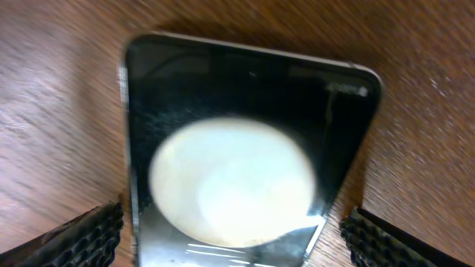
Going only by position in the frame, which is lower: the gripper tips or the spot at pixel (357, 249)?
the spot at pixel (357, 249)
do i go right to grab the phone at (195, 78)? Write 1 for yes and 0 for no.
0
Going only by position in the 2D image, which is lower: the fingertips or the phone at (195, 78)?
the fingertips
